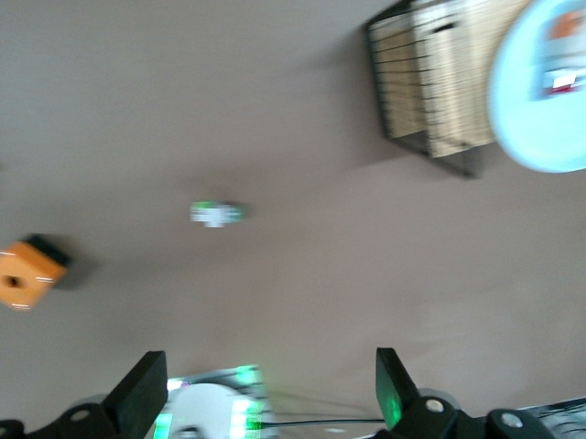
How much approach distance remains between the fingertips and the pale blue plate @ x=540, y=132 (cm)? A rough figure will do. ~21 centimeters
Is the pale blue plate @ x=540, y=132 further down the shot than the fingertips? No
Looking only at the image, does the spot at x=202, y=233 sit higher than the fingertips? Yes
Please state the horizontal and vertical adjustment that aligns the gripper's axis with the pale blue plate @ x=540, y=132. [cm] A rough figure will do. Right by 26 centimeters / up by 14 centimeters
